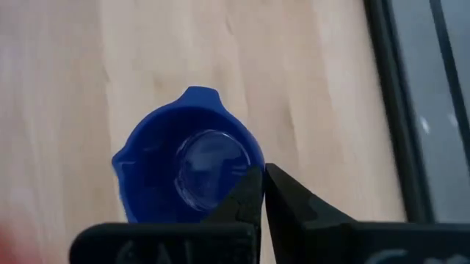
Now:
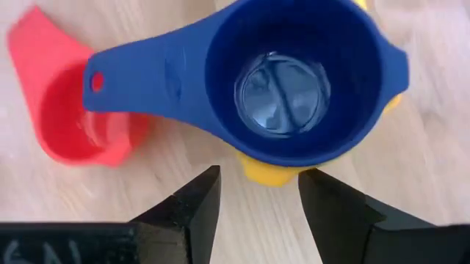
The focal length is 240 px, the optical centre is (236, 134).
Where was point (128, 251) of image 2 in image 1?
on the gripper
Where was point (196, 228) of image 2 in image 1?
on the gripper
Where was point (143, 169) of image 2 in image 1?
out of view
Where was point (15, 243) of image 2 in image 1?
on the gripper
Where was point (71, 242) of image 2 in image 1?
on the gripper
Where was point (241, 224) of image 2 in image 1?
out of view
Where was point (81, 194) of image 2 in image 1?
out of view
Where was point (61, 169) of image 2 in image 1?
out of view
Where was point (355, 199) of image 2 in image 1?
on the gripper
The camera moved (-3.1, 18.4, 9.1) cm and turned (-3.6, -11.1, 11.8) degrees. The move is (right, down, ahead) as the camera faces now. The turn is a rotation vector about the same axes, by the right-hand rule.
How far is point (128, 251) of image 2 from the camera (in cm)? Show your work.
Same point in image 1: it moves with the camera, so can't triangulate
Depth by eye ≈ 3.7 cm
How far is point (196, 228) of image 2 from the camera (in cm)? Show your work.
Same point in image 1: it moves with the camera, so can't triangulate
Depth by eye ≈ 6.6 cm
